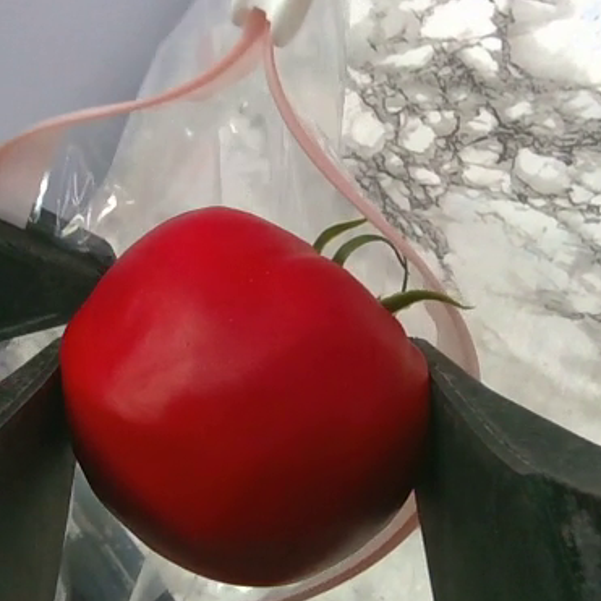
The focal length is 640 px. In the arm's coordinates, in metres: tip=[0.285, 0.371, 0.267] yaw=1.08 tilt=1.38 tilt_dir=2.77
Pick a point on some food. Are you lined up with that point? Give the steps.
Food: pixel (248, 405)
Spot straight below the gripper: (250, 356)
Gap right in the picture ≈ 0.024 m
Gap up in the picture ≈ -0.024 m
Picture right, in the arm's axes = (cos(yaw), sin(yaw)) = (cos(1.08), sin(1.08)) = (0.471, 0.882)
Picture up, in the arm's axes = (-sin(yaw), cos(yaw)) = (-0.882, 0.471)
Move = gap right · picture right + gap up · picture up = 0.024 · (0.471, 0.882) + (-0.024) · (-0.882, 0.471) = (0.032, 0.010) m
Target = tip + move = (0.285, 0.371) + (0.032, 0.010) = (0.317, 0.381) m
Distance to move = √(0.032² + 0.010²) = 0.034 m
Lined up (within 0.02 m)? 0.034 ≥ 0.02, so no
